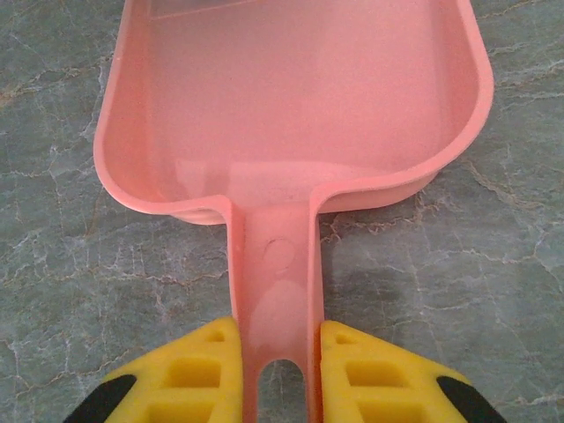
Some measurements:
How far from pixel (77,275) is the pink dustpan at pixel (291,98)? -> ~120 mm
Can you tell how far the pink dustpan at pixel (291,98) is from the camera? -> ~147 mm
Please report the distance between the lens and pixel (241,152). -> ~145 mm
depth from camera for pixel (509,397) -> ~107 mm
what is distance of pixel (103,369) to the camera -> ~135 mm
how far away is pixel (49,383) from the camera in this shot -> ~138 mm
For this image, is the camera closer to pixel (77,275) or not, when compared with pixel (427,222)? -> no
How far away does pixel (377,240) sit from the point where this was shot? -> ~128 mm
